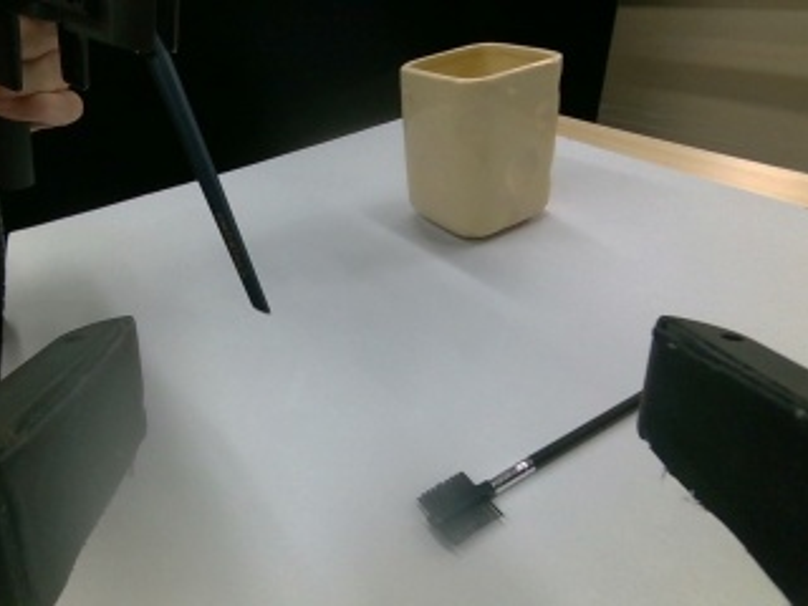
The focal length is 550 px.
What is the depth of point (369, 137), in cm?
59.8
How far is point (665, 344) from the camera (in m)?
0.084
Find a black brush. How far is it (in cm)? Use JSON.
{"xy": [455, 503], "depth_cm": 21.2}
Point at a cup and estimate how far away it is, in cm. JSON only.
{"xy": [478, 89], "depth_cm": 31.6}
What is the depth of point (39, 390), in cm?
6.6
